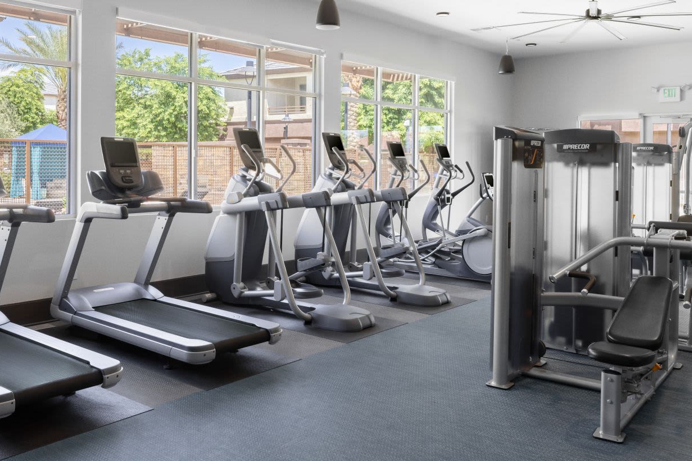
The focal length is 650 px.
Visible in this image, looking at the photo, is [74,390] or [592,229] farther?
[592,229]

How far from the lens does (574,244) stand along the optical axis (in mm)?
4853

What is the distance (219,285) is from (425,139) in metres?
5.32

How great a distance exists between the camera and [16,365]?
3708 mm

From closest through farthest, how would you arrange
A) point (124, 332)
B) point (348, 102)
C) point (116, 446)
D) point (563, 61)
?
point (116, 446)
point (124, 332)
point (348, 102)
point (563, 61)

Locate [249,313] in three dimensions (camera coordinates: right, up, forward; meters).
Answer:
(-0.88, -0.74, 5.94)

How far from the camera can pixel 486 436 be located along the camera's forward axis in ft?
11.4

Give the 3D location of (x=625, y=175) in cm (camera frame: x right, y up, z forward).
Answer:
(198, 40, 473)

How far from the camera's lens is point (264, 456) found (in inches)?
125

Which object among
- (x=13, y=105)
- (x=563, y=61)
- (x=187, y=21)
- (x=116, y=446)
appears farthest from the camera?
(x=563, y=61)

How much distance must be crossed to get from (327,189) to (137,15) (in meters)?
2.62

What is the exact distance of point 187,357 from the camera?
4.16m

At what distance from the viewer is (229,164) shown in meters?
7.45

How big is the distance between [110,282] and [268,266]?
1.91 m

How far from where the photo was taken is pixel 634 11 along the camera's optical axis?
8.41m

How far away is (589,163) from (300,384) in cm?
257

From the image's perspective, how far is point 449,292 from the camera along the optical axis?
7.24 metres

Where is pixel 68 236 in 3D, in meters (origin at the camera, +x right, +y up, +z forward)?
(-2.46, -0.05, 5.66)

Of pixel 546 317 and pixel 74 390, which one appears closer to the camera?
pixel 74 390

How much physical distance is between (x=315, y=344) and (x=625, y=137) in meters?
8.47

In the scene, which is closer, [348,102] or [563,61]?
[348,102]

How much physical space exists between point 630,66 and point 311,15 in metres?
6.04

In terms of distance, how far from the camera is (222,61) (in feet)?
23.3
